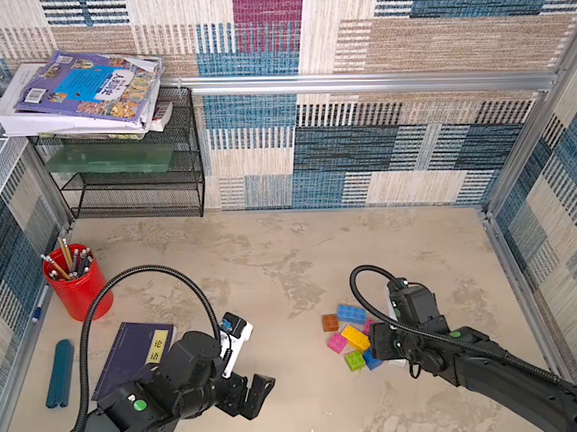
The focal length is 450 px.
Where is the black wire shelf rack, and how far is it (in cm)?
(160, 170), 96.2 cm
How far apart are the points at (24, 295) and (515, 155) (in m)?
1.249
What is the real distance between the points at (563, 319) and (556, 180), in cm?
31.3
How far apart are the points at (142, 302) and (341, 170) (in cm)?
60.9
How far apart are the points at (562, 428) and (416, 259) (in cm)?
68.0
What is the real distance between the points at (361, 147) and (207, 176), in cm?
40.5
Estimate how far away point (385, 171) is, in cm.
119.0
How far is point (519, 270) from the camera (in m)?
1.156
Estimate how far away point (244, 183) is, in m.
1.206
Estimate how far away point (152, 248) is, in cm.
116.1
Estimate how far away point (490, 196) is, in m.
1.244
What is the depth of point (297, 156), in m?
1.146
